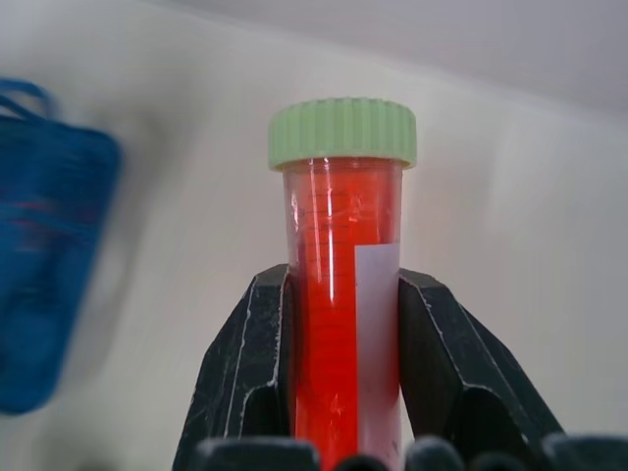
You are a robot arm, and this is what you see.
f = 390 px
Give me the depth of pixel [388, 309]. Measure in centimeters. Roughly 8 cm
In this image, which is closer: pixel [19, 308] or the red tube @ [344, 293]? The red tube @ [344, 293]
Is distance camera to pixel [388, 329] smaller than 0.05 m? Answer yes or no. No
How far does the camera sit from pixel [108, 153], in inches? Roughly 7 in
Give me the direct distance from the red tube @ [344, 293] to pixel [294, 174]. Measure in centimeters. Roughly 3 cm
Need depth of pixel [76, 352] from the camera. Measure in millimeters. Roughly 179 mm
